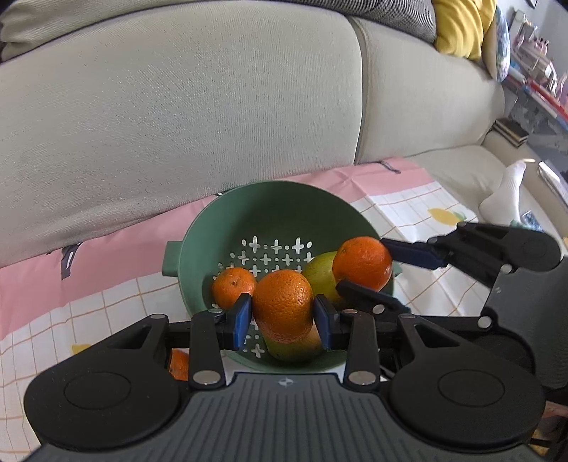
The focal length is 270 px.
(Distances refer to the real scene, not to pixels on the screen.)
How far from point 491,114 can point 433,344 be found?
3.829ft

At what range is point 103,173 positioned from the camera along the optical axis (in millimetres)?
288

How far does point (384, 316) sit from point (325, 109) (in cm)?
38.2

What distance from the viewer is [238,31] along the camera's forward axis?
28.7cm

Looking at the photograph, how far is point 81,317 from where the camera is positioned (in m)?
0.23

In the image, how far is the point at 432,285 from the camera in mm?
316

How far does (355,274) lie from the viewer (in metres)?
0.18

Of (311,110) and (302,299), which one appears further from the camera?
(311,110)

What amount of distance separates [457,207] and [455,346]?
48.8 centimetres

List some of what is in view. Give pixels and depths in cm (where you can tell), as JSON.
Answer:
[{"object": "beige sofa", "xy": [178, 124], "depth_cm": 31.2}, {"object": "smaller mandarin", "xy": [233, 287]}, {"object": "yellow-green fruit", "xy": [295, 347]}, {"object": "patterned cloth", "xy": [107, 291], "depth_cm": 25.5}, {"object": "green colander", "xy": [199, 249], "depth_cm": 24.9}]

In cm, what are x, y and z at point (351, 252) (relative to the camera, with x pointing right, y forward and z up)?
(4.7, 18.6, -1.1)

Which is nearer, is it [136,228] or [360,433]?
[360,433]

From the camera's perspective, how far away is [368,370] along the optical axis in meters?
0.06

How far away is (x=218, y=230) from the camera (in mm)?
275

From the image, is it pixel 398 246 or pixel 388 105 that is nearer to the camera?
pixel 398 246

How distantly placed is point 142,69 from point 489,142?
1.15 metres

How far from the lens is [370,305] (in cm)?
15.6

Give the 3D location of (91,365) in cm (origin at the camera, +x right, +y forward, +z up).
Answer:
(-5.5, 5.3, -3.6)
